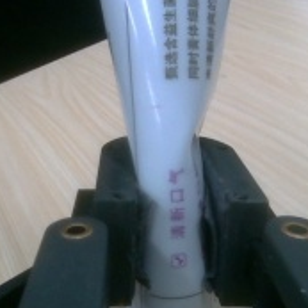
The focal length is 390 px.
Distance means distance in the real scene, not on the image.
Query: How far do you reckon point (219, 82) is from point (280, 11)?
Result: 0.173 m
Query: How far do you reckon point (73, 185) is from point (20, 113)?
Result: 0.139 m
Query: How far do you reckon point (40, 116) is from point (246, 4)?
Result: 0.314 m
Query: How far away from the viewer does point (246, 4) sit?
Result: 0.513 m
